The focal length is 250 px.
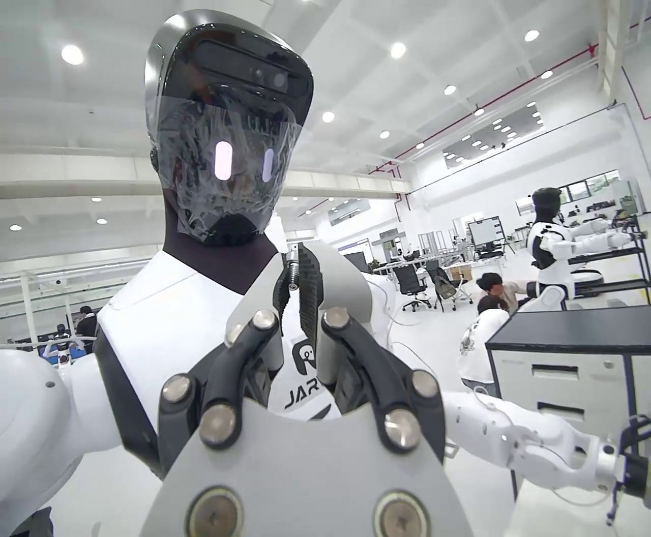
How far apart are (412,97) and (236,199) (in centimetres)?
544.0

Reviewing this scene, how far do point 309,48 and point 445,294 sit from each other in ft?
12.336

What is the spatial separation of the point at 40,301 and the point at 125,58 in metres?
5.157

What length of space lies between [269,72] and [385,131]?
5.970 meters

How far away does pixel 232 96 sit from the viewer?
0.215 metres

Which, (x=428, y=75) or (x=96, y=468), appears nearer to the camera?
(x=96, y=468)

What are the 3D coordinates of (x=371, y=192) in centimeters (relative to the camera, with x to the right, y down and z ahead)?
(149.0, -169.5, 633.8)

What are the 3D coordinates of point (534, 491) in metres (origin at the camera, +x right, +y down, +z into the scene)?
(0.471, 0.497, 0.439)

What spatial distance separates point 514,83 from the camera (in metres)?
4.331

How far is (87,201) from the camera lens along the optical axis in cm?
446.8

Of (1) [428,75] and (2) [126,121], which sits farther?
(1) [428,75]

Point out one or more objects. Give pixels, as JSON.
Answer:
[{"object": "small threaded metal bolt", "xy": [291, 272]}]

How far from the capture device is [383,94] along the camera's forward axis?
4.245 metres

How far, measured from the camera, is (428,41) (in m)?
3.374

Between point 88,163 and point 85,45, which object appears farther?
point 88,163

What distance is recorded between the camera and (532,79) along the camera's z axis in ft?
12.762

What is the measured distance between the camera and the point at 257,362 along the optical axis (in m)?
0.079

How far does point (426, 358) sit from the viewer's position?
2.661 meters
